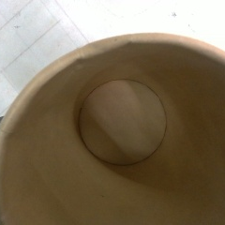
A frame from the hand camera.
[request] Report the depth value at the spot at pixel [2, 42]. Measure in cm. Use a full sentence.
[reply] The z-distance from the camera to the spot at pixel [2, 42] is 11.8 centimetres.
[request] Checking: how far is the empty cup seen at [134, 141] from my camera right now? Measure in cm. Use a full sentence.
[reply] The camera is separated from the empty cup seen at [134, 141] by 12.4 centimetres.
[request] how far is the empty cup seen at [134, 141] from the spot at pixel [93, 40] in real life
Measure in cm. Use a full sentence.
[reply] The distance separating the spot at pixel [93, 40] and the empty cup seen at [134, 141] is roughly 6.4 centimetres.
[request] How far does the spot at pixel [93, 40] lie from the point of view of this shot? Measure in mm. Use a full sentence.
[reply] From the lens, the spot at pixel [93, 40] is about 118 millimetres away.
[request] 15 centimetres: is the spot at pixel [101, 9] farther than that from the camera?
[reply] nope
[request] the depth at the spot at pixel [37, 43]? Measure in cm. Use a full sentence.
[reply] The distance from the camera to the spot at pixel [37, 43] is 11.8 centimetres.
